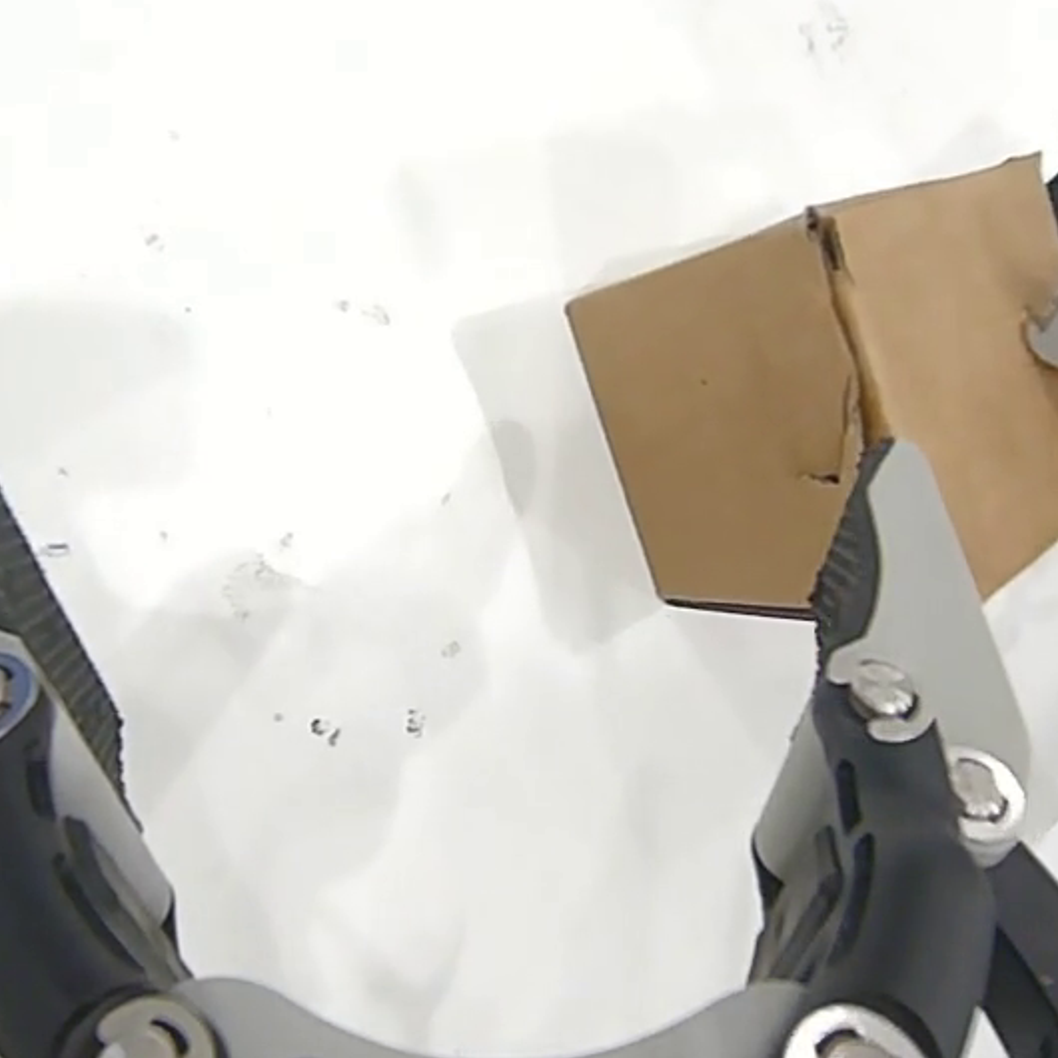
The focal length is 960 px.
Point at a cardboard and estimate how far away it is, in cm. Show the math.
Pixel: (743, 376)
Opposite edges: (617, 472), (1041, 365)
Apparent size = √((1041 − 617)² + (472 − 365)²) = 437 px
Physical size ≈ 9.9 cm
Depth = focal length × physical size ÷ apparent size = 960 × 9.9 ÷ 437 = 21.7 cm
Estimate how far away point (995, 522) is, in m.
0.198
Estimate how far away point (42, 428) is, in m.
0.179
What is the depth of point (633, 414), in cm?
23.3
